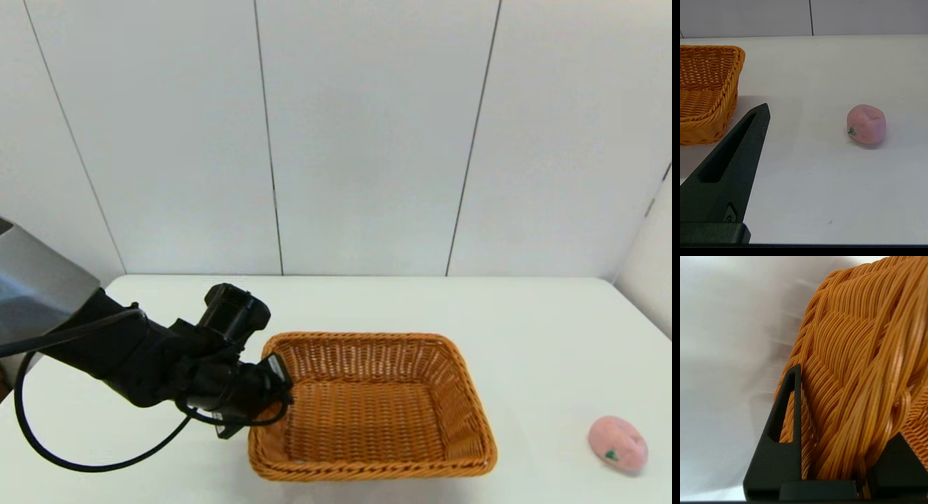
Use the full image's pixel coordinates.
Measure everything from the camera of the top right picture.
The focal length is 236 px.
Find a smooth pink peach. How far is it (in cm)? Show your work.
Location: (866, 124)
Edges: (866, 104), (866, 145)
Apparent size = 145 − 104 = 41 px
Physical size ≈ 6.5 cm
Depth = focal length × physical size / apparent size = 236 × 6.5 / 41 = 37.4 cm
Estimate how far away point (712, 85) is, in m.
0.467
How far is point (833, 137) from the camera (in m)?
0.390
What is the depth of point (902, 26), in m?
0.622
